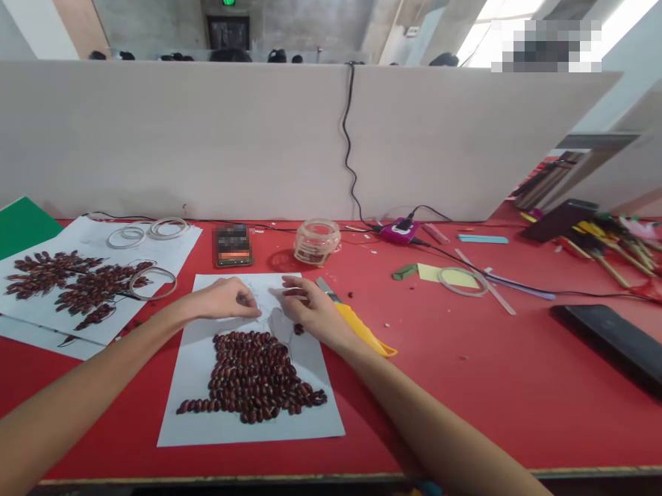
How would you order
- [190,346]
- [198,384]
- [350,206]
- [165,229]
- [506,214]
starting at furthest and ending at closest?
[506,214] → [350,206] → [165,229] → [190,346] → [198,384]

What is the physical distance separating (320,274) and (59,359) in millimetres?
465

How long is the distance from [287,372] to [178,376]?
5.94 inches

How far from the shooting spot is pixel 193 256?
0.45m

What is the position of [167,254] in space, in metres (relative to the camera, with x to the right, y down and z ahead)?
(-0.351, 0.022, 0.440)

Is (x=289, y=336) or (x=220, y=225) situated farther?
(x=220, y=225)

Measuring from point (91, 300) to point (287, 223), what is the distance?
0.47 m

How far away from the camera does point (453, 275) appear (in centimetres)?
57.7

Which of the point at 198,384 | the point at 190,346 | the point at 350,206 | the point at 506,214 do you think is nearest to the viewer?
the point at 198,384

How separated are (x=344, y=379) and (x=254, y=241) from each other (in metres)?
0.36

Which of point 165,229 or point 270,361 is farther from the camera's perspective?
point 165,229

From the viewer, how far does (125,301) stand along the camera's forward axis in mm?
332

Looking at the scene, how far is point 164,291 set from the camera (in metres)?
0.37

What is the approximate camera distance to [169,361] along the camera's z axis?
0.29 metres

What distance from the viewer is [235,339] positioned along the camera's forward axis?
0.34 meters

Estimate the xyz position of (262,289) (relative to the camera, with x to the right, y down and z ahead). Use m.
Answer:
(-0.127, 0.105, 0.433)

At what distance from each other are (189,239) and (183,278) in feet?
0.48

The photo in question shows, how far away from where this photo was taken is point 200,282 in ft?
1.34

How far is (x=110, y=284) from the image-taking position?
0.35 m

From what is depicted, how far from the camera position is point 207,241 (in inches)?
19.46

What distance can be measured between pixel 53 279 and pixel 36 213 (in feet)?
0.64

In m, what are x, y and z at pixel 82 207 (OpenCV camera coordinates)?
(-0.621, -0.136, 0.442)

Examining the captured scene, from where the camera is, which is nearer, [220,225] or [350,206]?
[220,225]
